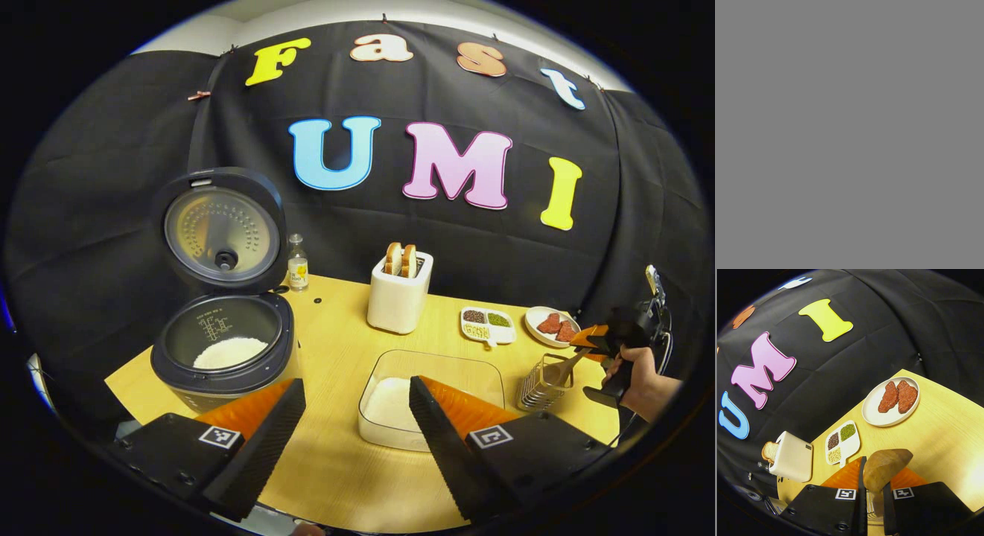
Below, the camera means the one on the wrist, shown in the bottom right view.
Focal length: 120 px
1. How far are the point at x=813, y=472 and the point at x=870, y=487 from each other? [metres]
Close to 0.429 metres.
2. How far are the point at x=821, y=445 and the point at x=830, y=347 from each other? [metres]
Close to 0.510 metres.
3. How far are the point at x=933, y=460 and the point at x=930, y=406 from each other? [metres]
Close to 0.159 metres.
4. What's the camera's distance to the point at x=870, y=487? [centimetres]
Roughly 7.1 centimetres.
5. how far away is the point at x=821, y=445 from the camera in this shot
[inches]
The camera is 18.9 inches from the point at x=821, y=445.
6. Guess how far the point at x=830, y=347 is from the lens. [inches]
The camera is 20.2 inches from the point at x=830, y=347.
